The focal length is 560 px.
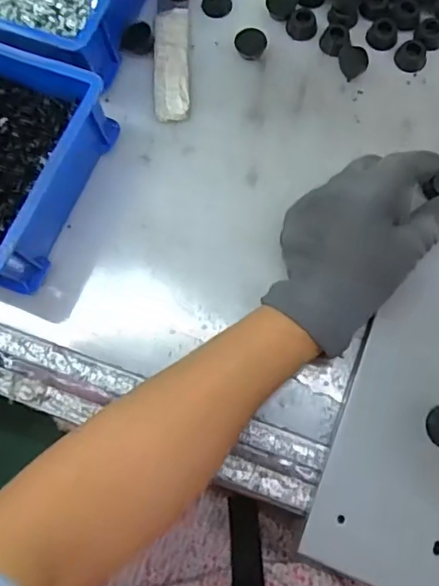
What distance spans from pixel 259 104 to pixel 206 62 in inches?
2.19

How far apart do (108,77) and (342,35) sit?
0.608 ft

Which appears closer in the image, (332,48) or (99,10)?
(99,10)

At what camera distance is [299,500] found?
13.91 inches

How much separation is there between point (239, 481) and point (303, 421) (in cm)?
5.3

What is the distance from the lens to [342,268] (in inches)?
12.63

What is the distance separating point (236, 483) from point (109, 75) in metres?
0.306

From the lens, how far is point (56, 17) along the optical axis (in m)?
0.387

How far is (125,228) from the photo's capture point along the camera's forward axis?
0.406 meters

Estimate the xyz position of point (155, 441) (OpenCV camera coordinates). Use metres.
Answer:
(-0.033, 0.077, 0.312)

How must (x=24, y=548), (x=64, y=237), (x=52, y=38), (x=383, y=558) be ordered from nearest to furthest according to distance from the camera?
(x=24, y=548) → (x=383, y=558) → (x=52, y=38) → (x=64, y=237)

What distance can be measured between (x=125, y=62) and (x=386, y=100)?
0.208 metres

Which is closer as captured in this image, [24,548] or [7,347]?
[24,548]

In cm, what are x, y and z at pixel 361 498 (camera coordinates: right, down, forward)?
(8.4, 11.9, 34.0)

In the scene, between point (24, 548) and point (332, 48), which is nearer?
point (24, 548)

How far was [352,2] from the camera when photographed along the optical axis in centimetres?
41.3

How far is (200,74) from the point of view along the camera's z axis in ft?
1.388

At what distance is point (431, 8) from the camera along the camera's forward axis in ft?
1.328

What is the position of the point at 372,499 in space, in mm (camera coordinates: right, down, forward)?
(91, 121, 340)

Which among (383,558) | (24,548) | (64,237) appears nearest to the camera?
(24,548)

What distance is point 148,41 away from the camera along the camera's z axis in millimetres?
424

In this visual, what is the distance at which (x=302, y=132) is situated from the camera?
410mm

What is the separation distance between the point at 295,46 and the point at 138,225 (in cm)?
19.2
